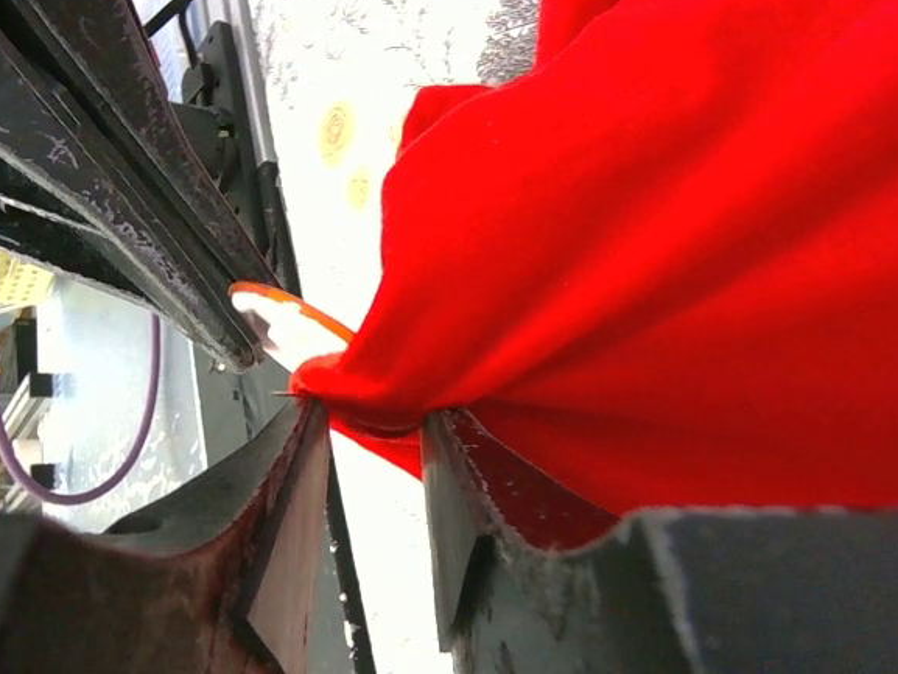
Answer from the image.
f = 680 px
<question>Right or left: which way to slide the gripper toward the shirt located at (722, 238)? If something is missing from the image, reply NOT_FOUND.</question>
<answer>right</answer>
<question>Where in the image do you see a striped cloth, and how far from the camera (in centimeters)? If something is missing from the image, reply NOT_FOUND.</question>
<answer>NOT_FOUND</answer>
